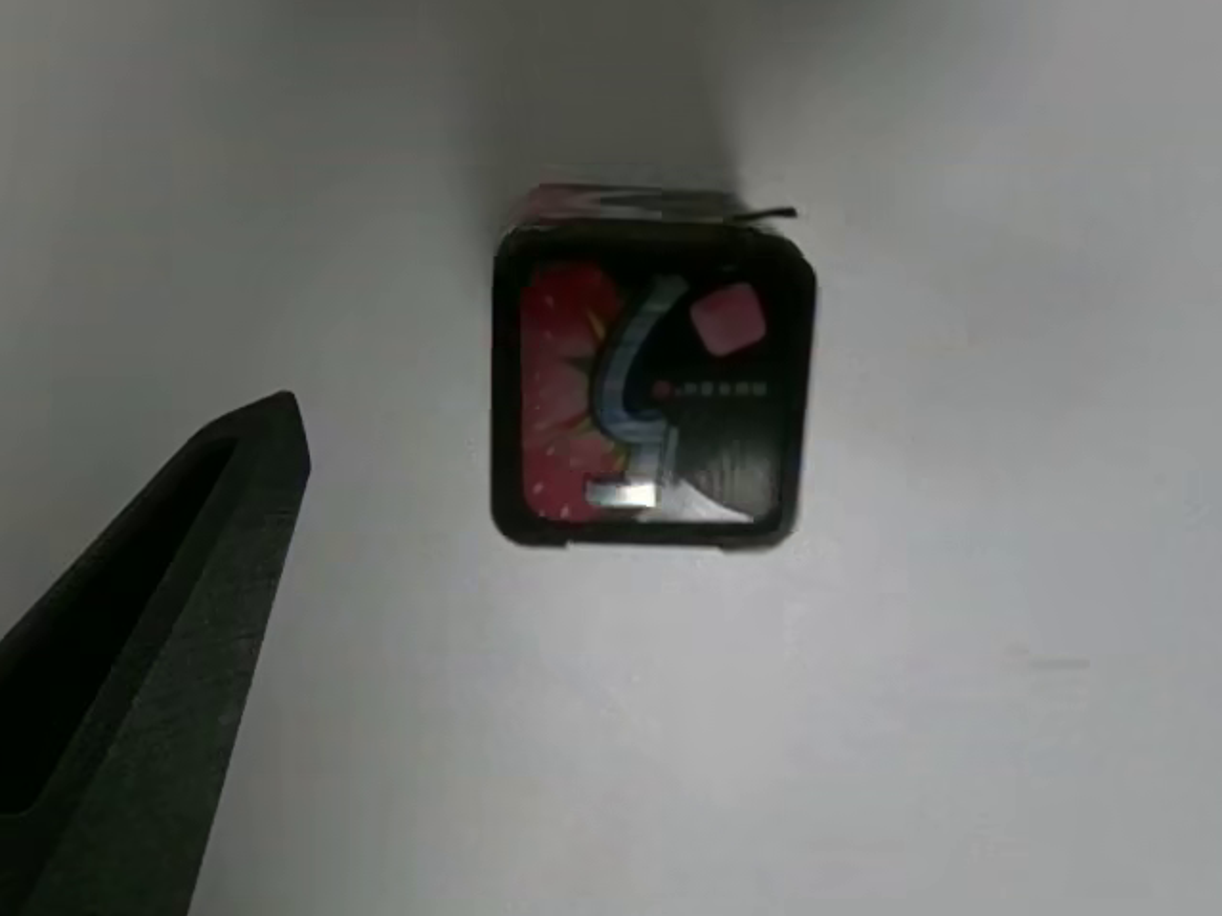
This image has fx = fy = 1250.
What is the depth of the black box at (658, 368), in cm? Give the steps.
Actual span: about 4.2 cm
Edges: (491, 365), (810, 371)
Span in the image = sqrt((810 - 491)^2 + (371 - 365)^2) = 319 px
Depth = focal length * actual span / span in the image = 1250 * 4.2 / 319 = 16.5 cm
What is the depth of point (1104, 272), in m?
0.253
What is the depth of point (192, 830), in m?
0.099
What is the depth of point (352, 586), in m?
0.254
